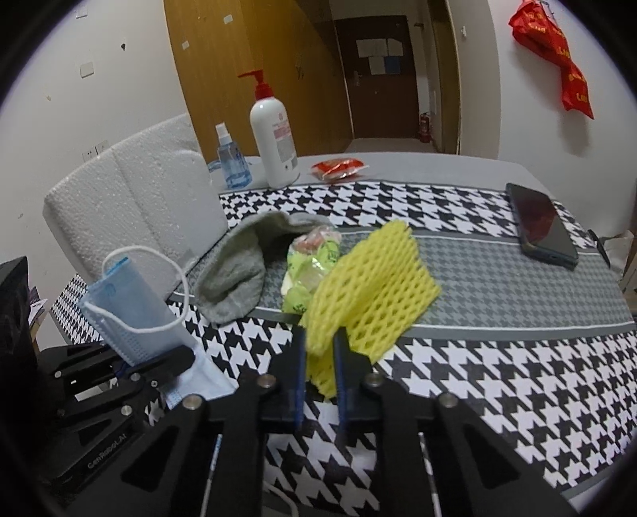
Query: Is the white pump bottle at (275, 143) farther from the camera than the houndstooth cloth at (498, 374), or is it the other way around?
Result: the white pump bottle
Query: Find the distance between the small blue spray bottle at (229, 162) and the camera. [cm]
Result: 39.4 cm
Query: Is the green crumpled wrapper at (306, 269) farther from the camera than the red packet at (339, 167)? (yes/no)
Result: no
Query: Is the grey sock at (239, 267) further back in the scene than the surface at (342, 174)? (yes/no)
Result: no
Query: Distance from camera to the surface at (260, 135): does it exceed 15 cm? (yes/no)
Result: yes
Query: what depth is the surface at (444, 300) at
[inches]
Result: 6.5 in
